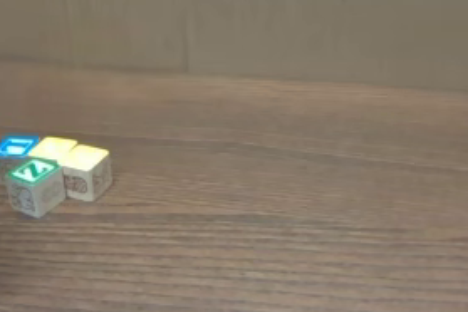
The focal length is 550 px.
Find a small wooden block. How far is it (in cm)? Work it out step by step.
Location: (36, 195)
Edge pixels: (31, 158), (39, 216)
Apparent size = sqrt((39 - 31)**2 + (216 - 158)**2) = 59 px
Physical size ~ 4.4 cm
Depth = focal length * physical size / apparent size = 550 * 4.4 / 59 = 41.0 cm
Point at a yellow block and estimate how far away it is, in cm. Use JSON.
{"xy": [54, 148], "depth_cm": 43.5}
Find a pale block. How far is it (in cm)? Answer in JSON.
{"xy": [9, 156], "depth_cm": 42.6}
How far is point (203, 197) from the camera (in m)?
0.43
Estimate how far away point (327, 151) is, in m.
0.49
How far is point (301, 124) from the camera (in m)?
0.53
